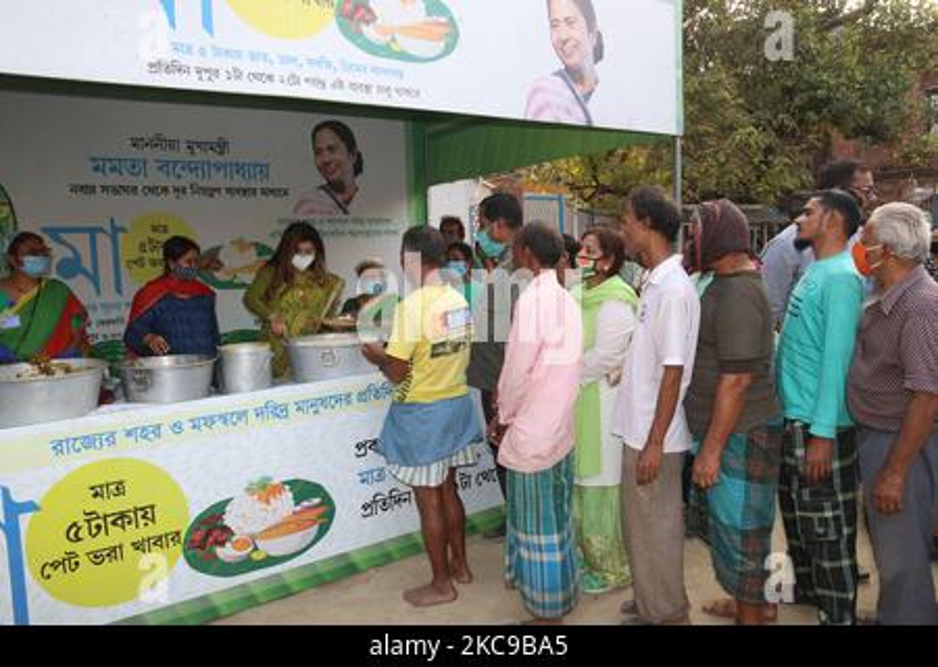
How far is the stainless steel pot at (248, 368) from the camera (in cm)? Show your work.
Opposite edges: (217, 367), (272, 367)
Real span ≈ 22.7 cm
Span in pixels = 272 - 217 = 55 px
Focal length ≈ 770 px
Depth = focal length · real span / span in pixels = 770 · 22.7 / 55 = 317.8 cm
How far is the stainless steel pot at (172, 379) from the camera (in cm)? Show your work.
Opposite edges: (121, 382), (213, 374)
Real span ≈ 35.2 cm
Span in pixels = √((213 - 121)² + (382 - 374)²) = 92 px
Depth = focal length · real span / span in pixels = 770 · 35.2 / 92 = 294.6 cm
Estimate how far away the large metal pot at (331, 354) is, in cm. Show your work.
Opposite edges: (291, 374), (371, 363)
Real span ≈ 35.9 cm
Span in pixels = √((371 - 291)² + (374 - 363)²) = 81 px
Depth = focal length · real span / span in pixels = 770 · 35.9 / 81 = 341.3 cm
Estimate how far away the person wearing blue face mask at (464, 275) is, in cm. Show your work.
Opposite edges: (456, 241), (470, 310)
Real span ≈ 40.7 cm
Span in pixels = √((470 - 456)² + (310 - 241)²) = 70 px
Depth = focal length · real span / span in pixels = 770 · 40.7 / 70 = 447.7 cm
